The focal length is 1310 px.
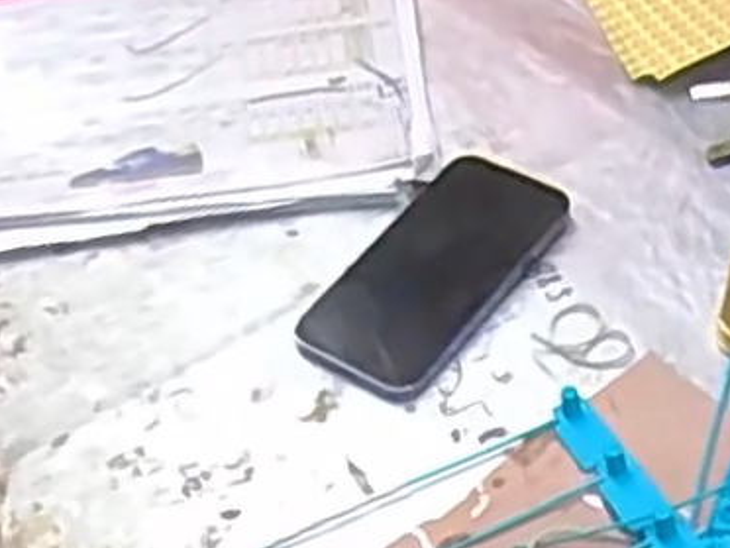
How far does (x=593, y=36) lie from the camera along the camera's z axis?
0.759 meters

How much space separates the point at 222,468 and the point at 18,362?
0.123m

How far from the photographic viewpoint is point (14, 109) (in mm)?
756

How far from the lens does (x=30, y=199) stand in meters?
0.694

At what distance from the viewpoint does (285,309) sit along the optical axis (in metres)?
0.628

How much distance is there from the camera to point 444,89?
73.3 cm

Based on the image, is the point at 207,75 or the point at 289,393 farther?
the point at 207,75

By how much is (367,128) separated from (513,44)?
0.377 feet

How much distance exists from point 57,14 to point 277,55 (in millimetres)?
150

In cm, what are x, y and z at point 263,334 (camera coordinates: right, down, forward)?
(-4.8, 2.9, 62.0)

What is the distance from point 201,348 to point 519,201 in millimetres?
173

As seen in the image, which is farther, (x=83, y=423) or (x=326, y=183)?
(x=326, y=183)

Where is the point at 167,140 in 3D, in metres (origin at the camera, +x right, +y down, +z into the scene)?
(-0.107, -0.072, 0.716)

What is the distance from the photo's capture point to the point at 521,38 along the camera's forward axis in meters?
0.765

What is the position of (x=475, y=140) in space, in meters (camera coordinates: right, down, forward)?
(0.060, -0.072, 0.700)

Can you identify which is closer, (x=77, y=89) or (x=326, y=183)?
(x=326, y=183)

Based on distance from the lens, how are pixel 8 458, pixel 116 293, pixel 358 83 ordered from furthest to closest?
1. pixel 358 83
2. pixel 116 293
3. pixel 8 458

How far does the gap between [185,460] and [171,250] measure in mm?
133

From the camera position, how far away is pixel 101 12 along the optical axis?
80.8 cm

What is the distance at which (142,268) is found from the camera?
66.1cm

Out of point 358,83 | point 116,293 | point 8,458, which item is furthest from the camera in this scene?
point 358,83

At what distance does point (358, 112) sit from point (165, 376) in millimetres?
197

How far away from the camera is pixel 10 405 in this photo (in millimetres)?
607
